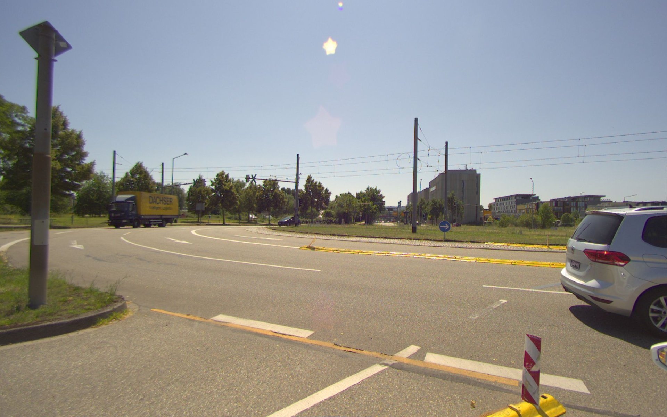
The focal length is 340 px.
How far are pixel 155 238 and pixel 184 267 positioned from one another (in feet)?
32.2

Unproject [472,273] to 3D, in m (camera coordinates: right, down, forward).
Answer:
(3.25, 1.44, 8.16)

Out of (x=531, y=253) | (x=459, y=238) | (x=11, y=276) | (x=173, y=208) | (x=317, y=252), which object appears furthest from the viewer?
(x=173, y=208)

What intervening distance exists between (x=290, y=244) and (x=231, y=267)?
599 cm

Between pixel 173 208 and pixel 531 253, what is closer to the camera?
pixel 531 253

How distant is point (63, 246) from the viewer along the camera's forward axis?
13.0 metres

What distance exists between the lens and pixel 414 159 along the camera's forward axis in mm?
26912

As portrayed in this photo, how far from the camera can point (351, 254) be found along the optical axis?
11440 millimetres

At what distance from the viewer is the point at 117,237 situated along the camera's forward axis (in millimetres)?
17306

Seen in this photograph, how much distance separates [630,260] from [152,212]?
40.9 meters

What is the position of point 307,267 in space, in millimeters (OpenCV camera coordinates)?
(-719, 1370, 8598)

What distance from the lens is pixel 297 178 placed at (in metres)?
42.5

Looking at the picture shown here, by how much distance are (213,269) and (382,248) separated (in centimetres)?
701

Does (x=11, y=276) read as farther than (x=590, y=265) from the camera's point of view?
Yes

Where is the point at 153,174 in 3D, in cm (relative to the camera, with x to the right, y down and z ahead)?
(-3098, -588, 5798)

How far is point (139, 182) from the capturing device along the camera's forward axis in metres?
55.7

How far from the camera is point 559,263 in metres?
4.70

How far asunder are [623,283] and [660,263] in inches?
18.2

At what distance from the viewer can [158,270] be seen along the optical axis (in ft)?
26.9

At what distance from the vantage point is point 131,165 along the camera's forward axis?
5620 centimetres

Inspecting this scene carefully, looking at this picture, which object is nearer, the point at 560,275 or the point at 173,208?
the point at 560,275

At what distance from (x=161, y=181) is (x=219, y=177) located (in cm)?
1229

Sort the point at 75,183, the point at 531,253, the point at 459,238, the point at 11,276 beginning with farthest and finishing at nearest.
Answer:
1. the point at 75,183
2. the point at 459,238
3. the point at 11,276
4. the point at 531,253
